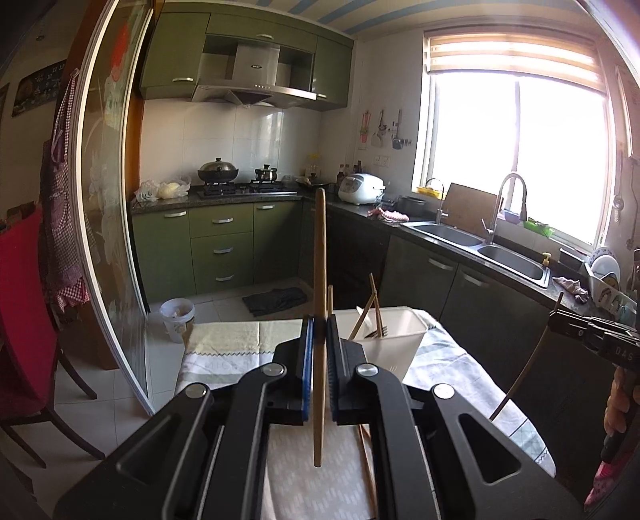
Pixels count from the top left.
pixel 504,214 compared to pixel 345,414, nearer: pixel 345,414
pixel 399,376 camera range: 13 inches
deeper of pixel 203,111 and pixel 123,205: pixel 203,111
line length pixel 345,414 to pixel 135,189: 80 inches
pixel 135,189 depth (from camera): 56 inches
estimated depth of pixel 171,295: 61 inches
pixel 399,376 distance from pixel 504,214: 52 inches
